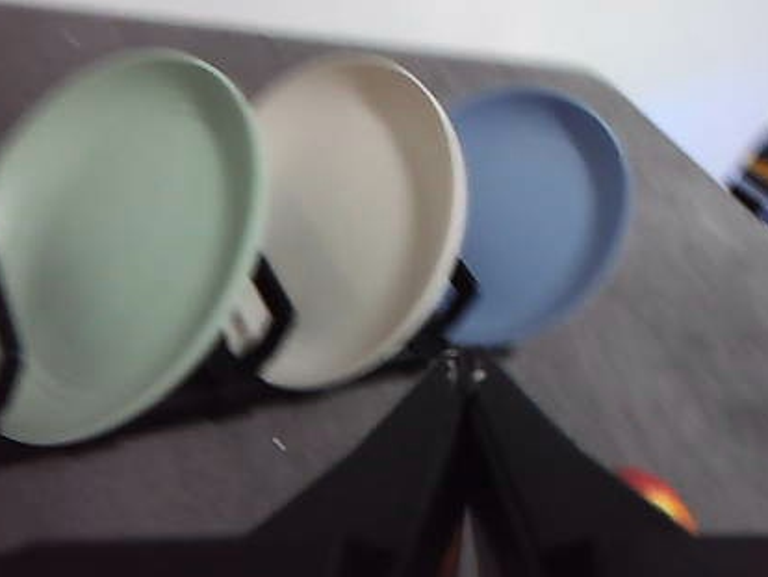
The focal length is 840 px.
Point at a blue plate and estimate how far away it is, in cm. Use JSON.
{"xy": [548, 169], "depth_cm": 61.0}
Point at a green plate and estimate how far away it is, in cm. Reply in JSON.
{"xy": [119, 201], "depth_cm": 44.0}
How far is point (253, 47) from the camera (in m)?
0.832
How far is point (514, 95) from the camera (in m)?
0.623
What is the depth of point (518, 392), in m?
0.112
